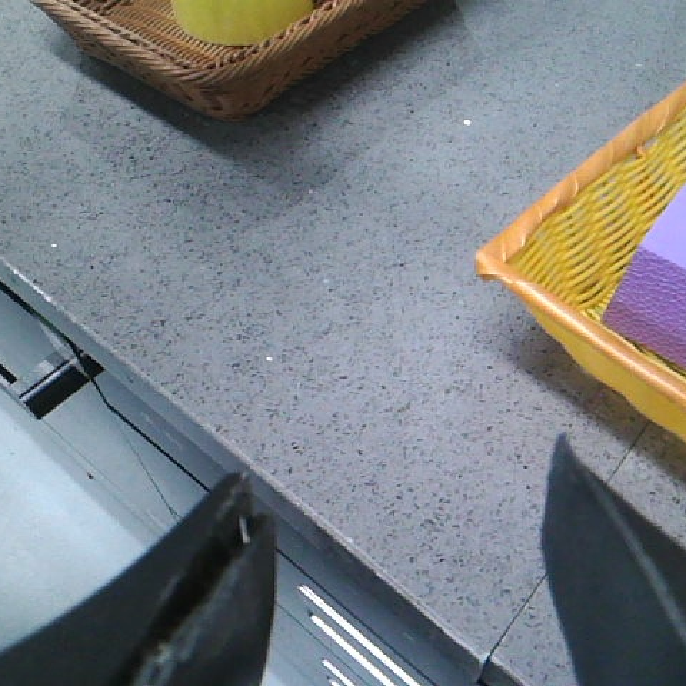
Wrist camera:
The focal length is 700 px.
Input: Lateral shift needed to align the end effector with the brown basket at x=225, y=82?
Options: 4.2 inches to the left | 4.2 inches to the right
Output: 4.2 inches to the left
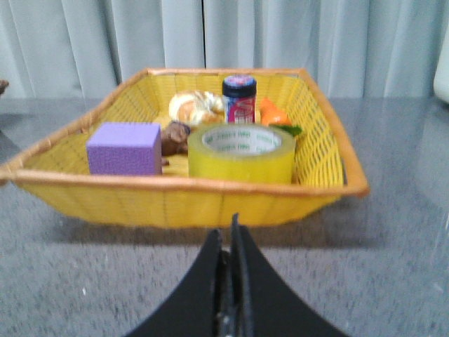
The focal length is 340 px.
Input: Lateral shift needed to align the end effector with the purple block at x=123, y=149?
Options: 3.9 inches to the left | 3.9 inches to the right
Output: 3.9 inches to the left
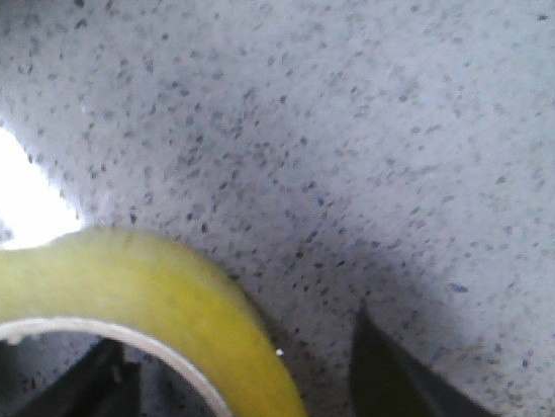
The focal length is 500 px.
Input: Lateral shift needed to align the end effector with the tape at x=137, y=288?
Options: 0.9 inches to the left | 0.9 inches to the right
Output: 0.9 inches to the left
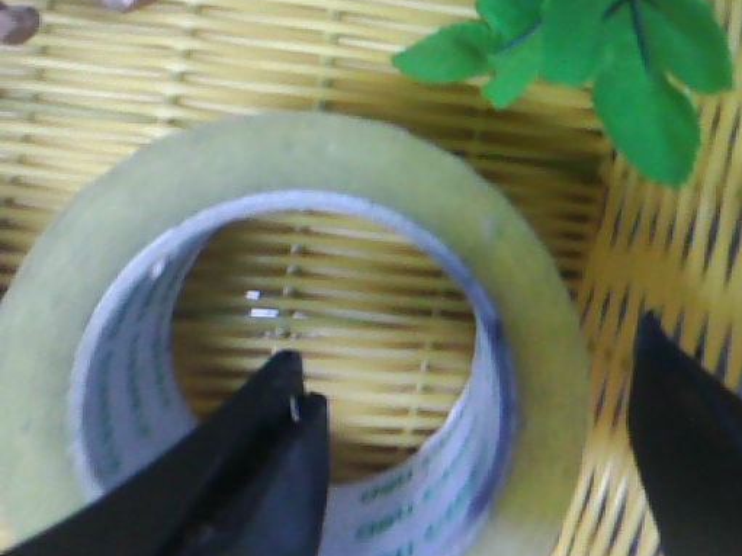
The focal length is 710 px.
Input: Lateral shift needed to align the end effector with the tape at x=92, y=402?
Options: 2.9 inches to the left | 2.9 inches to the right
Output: 2.9 inches to the left
